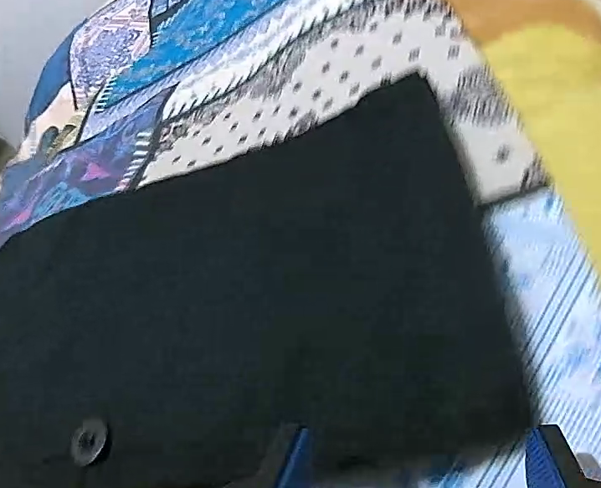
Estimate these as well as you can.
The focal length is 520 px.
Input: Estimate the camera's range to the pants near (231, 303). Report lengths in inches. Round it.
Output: 8 inches
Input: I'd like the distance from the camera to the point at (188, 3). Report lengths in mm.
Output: 661 millimeters
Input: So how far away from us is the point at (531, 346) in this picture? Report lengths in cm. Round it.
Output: 15 centimeters
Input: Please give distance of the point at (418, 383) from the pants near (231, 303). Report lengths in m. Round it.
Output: 0.09 meters
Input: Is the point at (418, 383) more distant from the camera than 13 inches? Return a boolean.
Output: False
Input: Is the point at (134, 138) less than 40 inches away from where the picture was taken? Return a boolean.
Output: True
